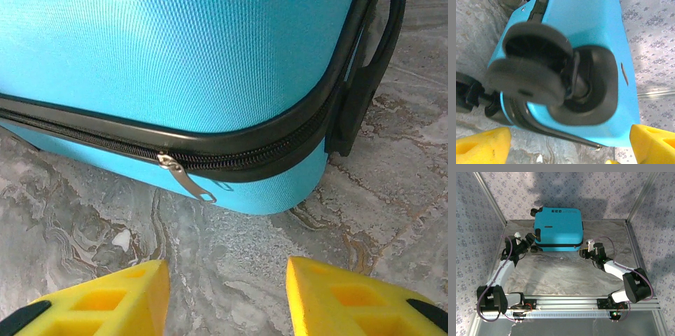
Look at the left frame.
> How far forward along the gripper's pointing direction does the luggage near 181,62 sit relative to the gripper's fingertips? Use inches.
That'd be 1.1in.
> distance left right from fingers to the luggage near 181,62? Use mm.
I'd say 15mm left.
